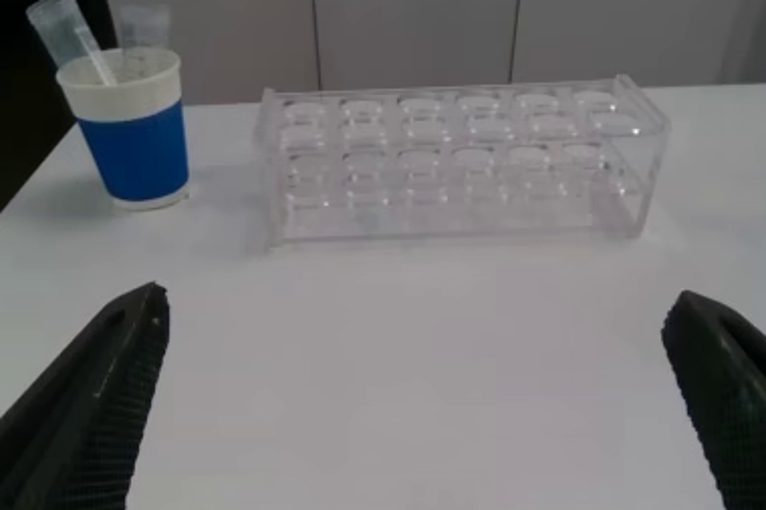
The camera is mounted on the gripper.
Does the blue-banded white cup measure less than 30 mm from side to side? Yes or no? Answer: no
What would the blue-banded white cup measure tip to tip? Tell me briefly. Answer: around 107 mm
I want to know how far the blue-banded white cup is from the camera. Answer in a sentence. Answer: The camera is 406 mm from the blue-banded white cup.
